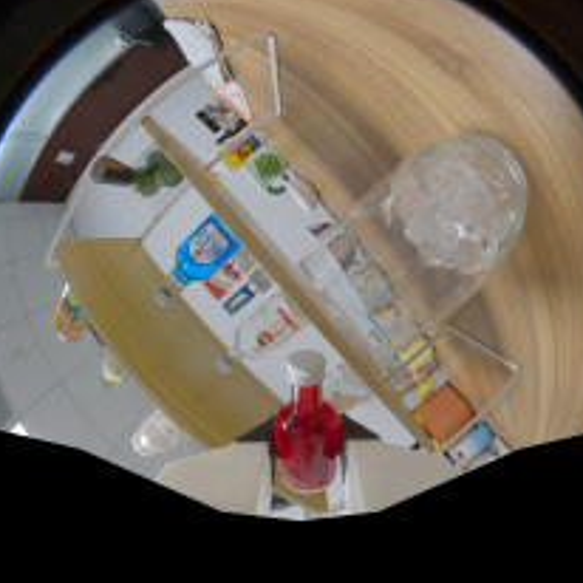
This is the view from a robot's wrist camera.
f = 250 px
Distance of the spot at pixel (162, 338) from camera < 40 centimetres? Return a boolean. True
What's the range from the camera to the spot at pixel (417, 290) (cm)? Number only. 8.3
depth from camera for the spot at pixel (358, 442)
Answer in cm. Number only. 9.0
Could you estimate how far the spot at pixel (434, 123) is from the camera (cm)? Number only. 11.7
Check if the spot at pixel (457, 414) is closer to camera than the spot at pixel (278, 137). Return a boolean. False
